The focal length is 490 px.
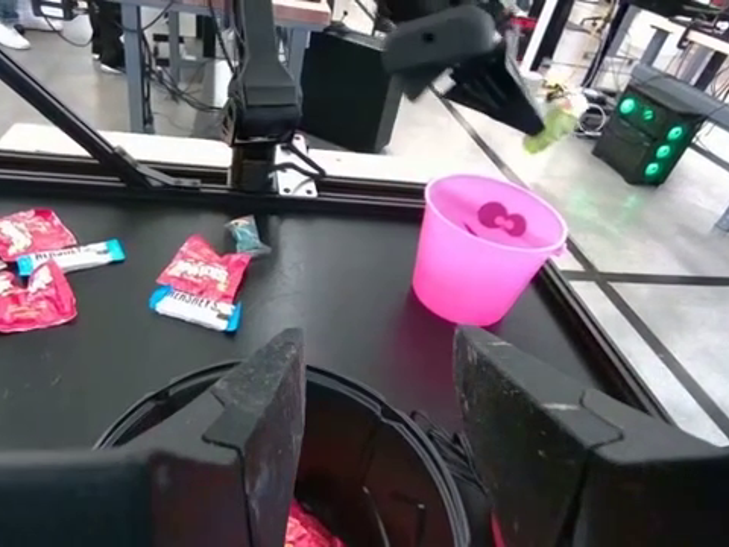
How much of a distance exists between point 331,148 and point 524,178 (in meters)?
1.120

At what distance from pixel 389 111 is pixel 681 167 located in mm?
2138

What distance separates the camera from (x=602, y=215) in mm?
2717

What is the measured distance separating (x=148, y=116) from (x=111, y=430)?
1802 millimetres

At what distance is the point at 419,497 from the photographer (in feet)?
0.852

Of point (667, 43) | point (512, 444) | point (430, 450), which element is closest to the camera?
point (512, 444)

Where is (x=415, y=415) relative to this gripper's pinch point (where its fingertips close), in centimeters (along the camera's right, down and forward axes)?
(4.1, 10.5, 32.2)

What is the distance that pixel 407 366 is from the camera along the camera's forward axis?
0.478m

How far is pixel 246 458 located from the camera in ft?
0.200

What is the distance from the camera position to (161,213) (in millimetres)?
583

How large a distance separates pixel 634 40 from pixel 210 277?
4.301 meters

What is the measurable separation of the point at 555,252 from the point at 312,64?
253.2 centimetres

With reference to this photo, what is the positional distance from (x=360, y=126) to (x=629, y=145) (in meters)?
1.733

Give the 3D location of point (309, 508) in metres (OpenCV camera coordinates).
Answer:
(-0.037, 0.154, 0.323)

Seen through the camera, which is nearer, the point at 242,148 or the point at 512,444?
the point at 512,444

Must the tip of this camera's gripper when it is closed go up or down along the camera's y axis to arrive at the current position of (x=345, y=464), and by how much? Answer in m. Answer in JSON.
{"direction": "down", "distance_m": 0.098}

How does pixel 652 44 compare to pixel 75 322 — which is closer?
pixel 75 322

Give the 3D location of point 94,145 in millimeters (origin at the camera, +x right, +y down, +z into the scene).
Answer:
(-314, -149, 550)

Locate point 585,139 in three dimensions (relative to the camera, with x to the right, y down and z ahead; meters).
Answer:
(1.572, -0.962, 3.630)

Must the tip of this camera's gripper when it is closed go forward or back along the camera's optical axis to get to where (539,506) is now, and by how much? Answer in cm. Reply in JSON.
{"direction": "back", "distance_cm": 3.6}

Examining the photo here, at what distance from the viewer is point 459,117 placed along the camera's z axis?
3508 mm

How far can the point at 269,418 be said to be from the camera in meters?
0.073

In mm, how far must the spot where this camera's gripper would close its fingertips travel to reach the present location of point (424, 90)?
241

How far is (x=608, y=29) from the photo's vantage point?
12.082 feet

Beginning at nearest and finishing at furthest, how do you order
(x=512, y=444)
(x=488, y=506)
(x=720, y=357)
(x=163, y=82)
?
(x=512, y=444) < (x=488, y=506) < (x=720, y=357) < (x=163, y=82)

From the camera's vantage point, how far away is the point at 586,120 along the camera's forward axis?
364.6 centimetres

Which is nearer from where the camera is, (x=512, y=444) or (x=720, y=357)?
(x=512, y=444)
